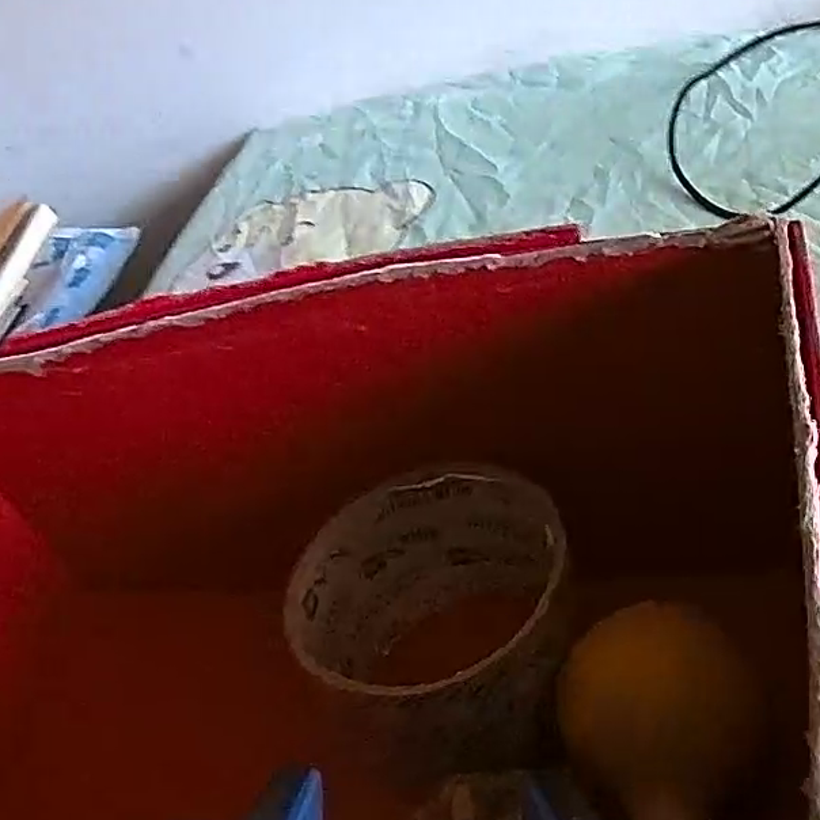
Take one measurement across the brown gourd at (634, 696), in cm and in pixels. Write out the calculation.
Actual size ≈ 5.5 cm
Opposite edges: (570, 649), (743, 777)
Size in the image = √((743 - 570)² + (777 - 649)²) = 215 px
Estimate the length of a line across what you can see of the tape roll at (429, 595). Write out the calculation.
Actual size ≈ 8.0 cm
Opposite edges: (284, 628), (567, 620)
Size in the image = √((567 - 284)² + (628 - 620)²) = 283 px
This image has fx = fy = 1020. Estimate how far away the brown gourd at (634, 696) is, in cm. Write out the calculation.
Depth = focal length × actual size / size in the image = 1020 × 5.5 / 215 = 26.1 cm
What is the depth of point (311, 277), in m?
0.267
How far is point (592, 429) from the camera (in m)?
0.284
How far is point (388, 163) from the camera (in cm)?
58.6
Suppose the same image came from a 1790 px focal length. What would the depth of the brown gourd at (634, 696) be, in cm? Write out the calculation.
Depth = focal length × actual size / size in the image = 1790 × 5.5 / 215 = 45.8 cm
